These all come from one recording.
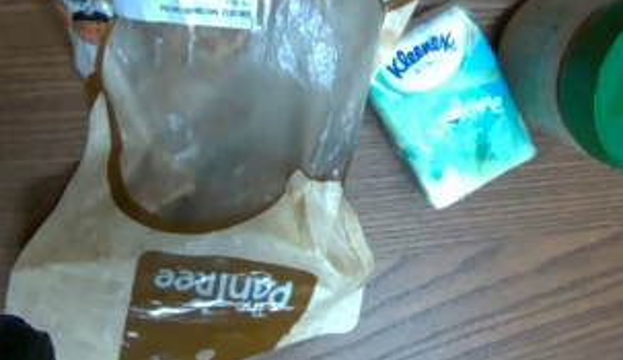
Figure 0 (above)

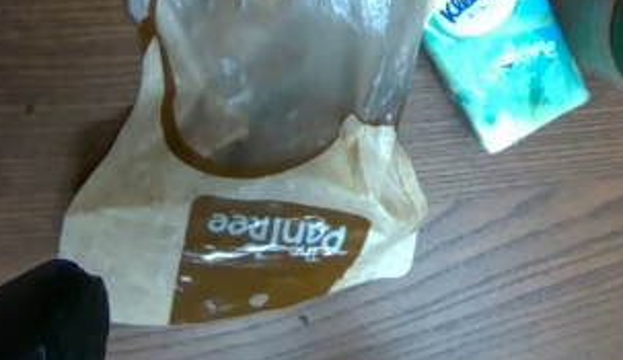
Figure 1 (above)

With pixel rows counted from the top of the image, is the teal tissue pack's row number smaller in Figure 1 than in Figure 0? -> yes
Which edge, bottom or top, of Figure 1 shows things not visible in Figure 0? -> bottom
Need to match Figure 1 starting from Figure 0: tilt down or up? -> down
